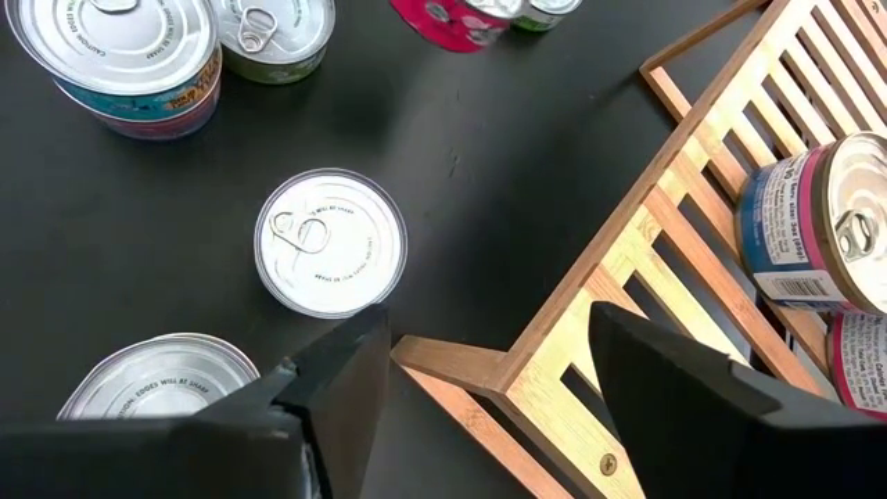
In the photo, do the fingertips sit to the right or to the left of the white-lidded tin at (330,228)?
Right.

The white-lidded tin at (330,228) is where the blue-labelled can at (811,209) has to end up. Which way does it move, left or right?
Left.

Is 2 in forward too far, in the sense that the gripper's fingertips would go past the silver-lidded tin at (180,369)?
No.

